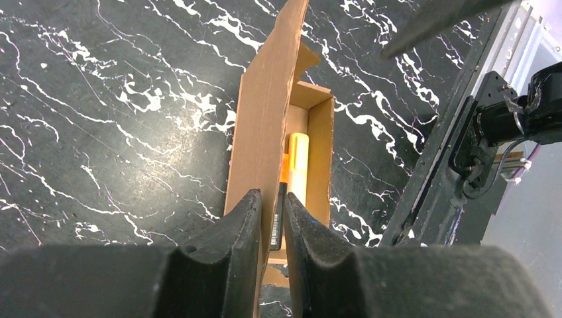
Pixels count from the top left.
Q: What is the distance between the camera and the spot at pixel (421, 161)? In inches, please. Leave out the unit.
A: 16.1
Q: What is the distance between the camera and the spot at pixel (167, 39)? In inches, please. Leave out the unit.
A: 12.3
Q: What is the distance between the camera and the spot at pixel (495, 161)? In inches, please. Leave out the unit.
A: 17.3
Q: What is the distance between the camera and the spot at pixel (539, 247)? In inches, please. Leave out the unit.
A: 18.3
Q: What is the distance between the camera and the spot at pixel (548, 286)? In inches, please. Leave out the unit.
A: 18.0
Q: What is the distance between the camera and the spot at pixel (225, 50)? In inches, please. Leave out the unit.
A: 13.1
